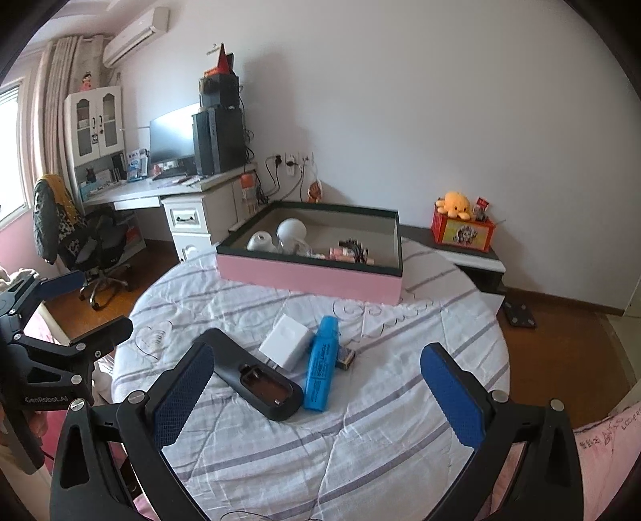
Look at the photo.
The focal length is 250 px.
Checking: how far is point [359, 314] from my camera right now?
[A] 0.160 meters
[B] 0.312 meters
B

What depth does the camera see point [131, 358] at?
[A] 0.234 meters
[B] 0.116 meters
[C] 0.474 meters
A

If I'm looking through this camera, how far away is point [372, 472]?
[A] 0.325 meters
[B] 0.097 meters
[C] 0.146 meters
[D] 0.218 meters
C

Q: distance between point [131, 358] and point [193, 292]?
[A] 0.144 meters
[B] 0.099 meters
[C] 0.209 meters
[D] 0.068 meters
A

